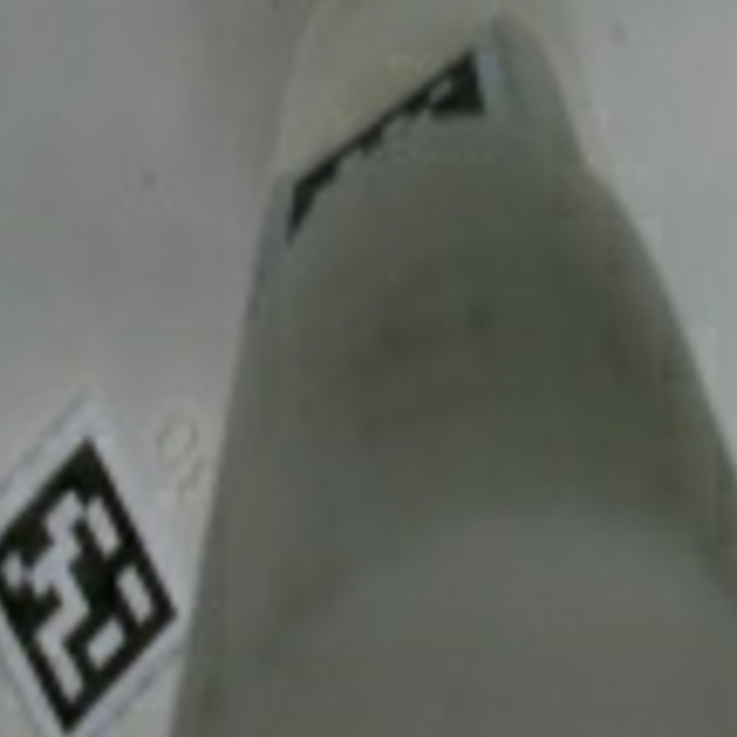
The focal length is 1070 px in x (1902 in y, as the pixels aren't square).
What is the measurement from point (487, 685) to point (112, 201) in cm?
11.0

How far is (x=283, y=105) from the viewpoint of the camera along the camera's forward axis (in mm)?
148

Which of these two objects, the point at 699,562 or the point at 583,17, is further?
the point at 583,17

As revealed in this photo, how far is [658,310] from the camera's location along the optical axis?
7.5cm

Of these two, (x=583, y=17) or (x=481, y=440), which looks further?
(x=583, y=17)

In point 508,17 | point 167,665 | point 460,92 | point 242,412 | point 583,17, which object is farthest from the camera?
point 167,665

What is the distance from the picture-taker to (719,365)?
156mm

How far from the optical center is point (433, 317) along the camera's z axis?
2.60 inches

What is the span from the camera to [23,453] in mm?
162

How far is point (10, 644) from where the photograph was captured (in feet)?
0.55

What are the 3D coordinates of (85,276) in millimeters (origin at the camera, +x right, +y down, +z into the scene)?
(-39, -7, 156)

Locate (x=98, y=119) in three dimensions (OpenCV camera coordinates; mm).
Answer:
(-36, -19, 151)

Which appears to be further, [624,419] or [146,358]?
[146,358]

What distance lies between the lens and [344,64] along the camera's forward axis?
12.6 centimetres

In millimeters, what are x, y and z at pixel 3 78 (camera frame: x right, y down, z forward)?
(-48, -22, 150)

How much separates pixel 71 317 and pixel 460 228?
0.10 metres

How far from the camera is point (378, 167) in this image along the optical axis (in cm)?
8.6

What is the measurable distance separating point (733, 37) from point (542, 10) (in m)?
0.03

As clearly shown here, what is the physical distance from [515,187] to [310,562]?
29 millimetres

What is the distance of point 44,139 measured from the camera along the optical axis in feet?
0.50

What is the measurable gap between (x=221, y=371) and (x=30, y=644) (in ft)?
0.12

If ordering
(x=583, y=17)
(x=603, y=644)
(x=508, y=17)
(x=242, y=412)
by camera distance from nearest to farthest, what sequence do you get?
(x=603, y=644) < (x=242, y=412) < (x=508, y=17) < (x=583, y=17)

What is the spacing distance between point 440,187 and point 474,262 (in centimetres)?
1.0
